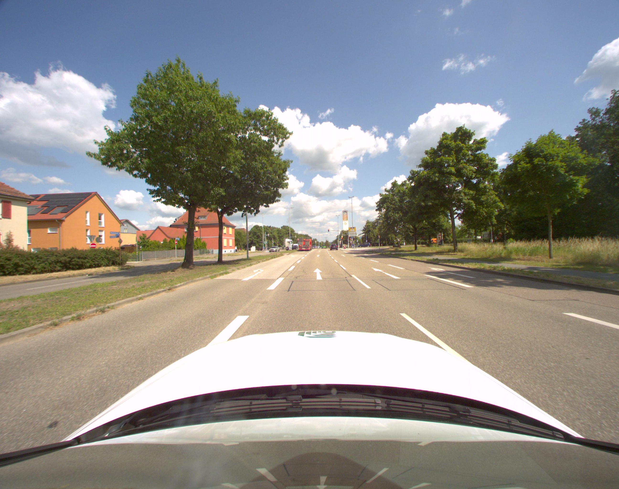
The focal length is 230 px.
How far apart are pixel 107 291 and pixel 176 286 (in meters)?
1.92

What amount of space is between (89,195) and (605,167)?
68.1m

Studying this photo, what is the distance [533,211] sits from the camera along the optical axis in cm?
1541

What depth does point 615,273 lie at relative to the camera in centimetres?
947

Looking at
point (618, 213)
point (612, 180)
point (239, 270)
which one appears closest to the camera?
point (239, 270)

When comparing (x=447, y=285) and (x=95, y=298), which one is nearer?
(x=95, y=298)

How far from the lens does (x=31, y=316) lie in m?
4.75

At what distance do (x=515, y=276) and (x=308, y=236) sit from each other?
145 ft

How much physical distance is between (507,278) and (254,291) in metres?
10.5

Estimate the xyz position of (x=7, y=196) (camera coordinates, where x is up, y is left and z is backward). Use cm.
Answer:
(381, 2561, -1934)

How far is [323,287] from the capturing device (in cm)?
828

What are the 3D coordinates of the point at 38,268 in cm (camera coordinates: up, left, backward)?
(-171, 1868, -1569)

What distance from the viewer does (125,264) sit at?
22.5m

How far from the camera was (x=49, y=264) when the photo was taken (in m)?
16.2

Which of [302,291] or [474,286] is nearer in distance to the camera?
[302,291]

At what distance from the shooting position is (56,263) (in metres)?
16.6

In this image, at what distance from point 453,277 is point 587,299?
440 centimetres

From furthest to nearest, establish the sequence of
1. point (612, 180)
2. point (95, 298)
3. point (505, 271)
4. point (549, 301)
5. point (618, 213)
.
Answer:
1. point (612, 180)
2. point (618, 213)
3. point (505, 271)
4. point (95, 298)
5. point (549, 301)

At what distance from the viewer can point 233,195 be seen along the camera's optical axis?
17.2m

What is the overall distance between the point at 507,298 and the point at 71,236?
5031 centimetres

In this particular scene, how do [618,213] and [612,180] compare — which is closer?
[618,213]

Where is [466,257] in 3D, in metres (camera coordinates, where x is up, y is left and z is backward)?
(-1.19, -13.13, -19.84)

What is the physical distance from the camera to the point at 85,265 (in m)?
18.6
